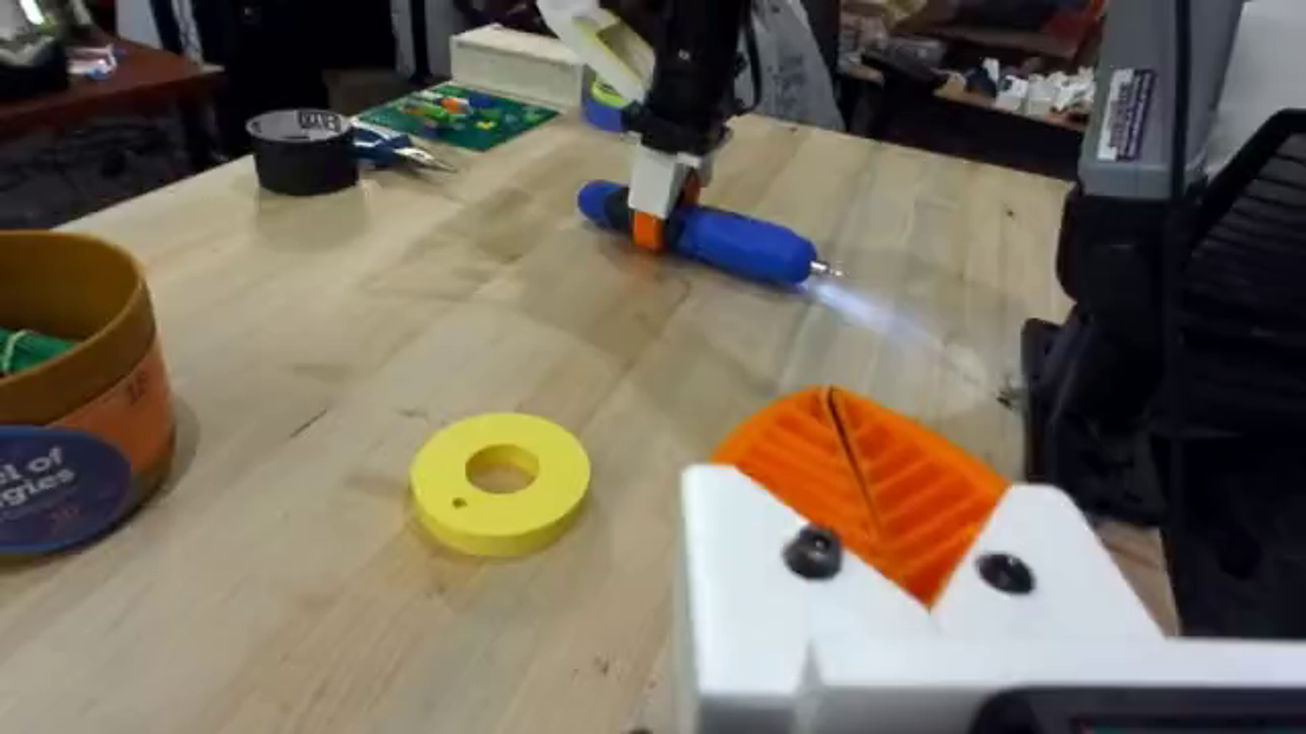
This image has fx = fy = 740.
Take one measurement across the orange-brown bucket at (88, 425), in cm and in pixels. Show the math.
True span ~ 14.5 cm
Edges: (87, 237), (87, 541)
Span in pixels = 541 - 237 = 304 px
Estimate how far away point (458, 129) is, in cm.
79.9
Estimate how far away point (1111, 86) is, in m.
0.37
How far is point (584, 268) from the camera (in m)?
0.59
